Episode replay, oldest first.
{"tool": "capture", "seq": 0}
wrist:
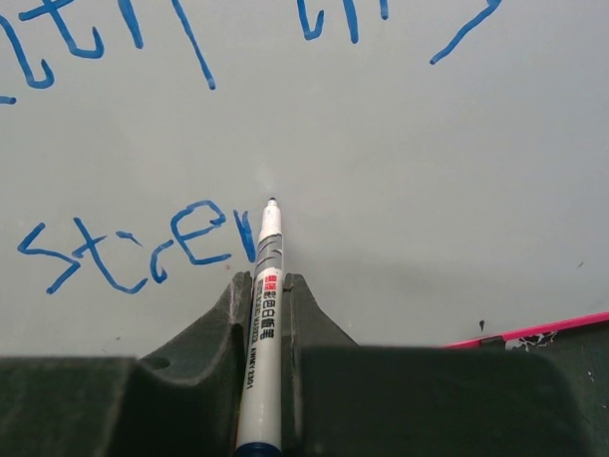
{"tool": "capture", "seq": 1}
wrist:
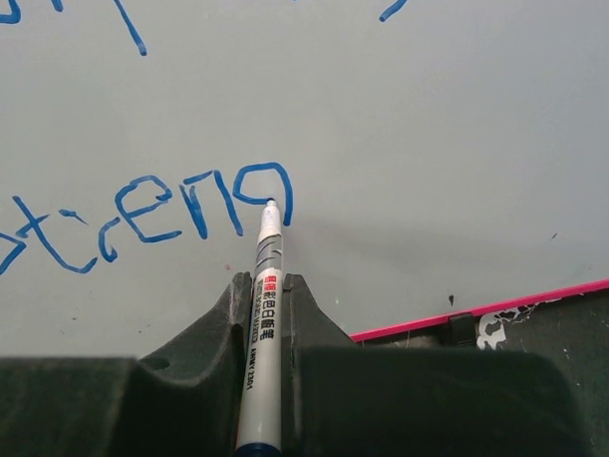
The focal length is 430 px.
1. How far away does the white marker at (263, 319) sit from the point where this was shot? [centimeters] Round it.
Roughly 10 centimeters
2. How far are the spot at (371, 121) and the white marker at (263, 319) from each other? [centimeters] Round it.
Roughly 11 centimeters
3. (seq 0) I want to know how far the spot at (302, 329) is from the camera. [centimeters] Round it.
Roughly 9 centimeters
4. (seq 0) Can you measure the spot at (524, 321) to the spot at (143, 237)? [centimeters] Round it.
Roughly 21 centimeters
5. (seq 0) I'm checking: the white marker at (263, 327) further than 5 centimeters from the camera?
Yes
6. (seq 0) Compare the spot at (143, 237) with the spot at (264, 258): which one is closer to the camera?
The spot at (264, 258)
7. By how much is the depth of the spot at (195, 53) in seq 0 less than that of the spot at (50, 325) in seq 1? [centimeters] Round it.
5 centimeters
